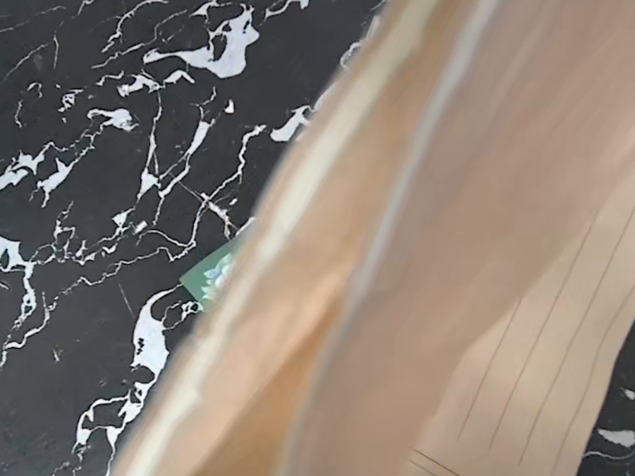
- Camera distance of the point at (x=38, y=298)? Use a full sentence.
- The camera depth at the point at (x=38, y=298) is 0.228 meters.
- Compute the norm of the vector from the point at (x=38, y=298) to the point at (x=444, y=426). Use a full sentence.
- The actual distance between the point at (x=38, y=298) and the point at (x=444, y=426) is close to 0.177 meters.
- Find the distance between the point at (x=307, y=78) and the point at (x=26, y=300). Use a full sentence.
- distance from the point at (x=307, y=78) to the point at (x=26, y=300) is roughly 0.158 meters
